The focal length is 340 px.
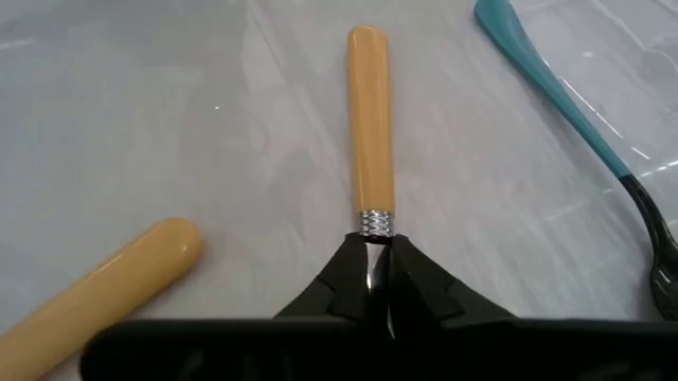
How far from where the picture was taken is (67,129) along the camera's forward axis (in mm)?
111

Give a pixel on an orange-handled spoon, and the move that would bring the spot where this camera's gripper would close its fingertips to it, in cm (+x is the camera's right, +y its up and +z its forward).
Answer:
(370, 116), offset (-0.1, 4.5, 1.1)

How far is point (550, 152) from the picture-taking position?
0.383 ft

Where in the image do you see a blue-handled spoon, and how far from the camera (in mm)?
[573,106], 124 mm

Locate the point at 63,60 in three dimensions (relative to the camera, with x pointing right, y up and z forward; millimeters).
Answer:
(-101, 48, 123)

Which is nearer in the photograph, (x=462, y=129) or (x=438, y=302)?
(x=438, y=302)

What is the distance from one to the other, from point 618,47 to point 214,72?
0.161m

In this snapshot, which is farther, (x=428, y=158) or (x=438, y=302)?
(x=428, y=158)

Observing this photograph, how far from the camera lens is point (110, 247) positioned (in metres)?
0.097

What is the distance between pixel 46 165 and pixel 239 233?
6.6cm

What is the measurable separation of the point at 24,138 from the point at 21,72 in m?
0.029

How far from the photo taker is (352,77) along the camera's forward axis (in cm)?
12.6

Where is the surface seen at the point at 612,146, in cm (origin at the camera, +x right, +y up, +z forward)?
(9.5, 1.6, 11.9)

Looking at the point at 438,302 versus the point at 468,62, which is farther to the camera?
the point at 468,62

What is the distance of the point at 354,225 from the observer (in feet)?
0.342

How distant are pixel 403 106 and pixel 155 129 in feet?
0.278

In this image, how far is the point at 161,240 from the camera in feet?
0.293

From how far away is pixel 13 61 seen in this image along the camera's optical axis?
121mm

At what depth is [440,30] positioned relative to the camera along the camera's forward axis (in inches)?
5.46
